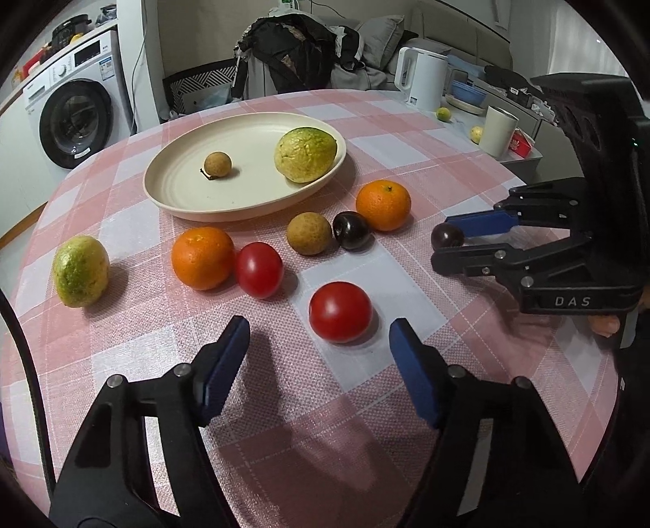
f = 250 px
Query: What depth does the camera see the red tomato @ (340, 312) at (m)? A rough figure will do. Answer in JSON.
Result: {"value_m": 0.11}
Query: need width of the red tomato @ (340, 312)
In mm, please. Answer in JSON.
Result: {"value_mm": 32}
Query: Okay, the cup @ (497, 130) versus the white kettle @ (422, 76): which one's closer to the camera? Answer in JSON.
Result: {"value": "cup"}
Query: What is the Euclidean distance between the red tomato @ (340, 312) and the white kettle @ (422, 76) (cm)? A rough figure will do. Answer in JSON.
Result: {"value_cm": 96}
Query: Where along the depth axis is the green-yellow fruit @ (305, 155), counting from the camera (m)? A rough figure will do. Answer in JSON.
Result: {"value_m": 0.18}
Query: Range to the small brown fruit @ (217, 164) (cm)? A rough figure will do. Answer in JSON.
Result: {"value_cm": 20}
